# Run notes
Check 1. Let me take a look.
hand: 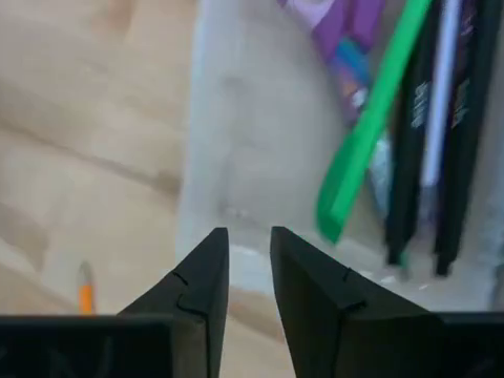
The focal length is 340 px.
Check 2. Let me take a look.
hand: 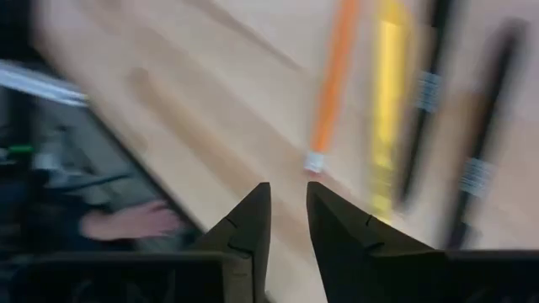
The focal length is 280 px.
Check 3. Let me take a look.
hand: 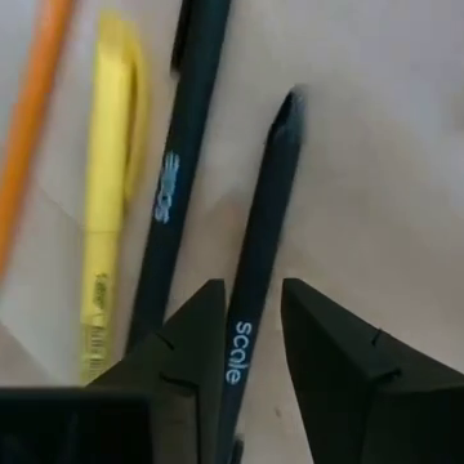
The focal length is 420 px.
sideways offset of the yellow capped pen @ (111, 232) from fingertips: 42 millimetres left
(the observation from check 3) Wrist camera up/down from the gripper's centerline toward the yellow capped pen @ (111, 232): up
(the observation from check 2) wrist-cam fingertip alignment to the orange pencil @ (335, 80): 30 millimetres right, 37 millimetres up
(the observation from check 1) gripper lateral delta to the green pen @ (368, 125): 56 millimetres right
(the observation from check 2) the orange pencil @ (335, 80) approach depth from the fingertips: 73 millimetres
